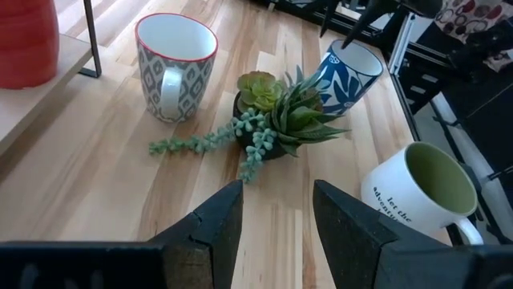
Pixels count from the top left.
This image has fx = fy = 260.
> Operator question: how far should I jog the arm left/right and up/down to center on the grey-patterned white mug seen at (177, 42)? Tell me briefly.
4.2 in left and 2.6 in up in the gripper's frame.
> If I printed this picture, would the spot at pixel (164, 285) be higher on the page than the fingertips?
No.
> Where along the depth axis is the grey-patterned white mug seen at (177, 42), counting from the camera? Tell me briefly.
Roughly 12.1 in.
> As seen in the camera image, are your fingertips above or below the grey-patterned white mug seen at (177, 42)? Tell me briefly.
The fingertips appear below the grey-patterned white mug seen at (177, 42) in the camera image.
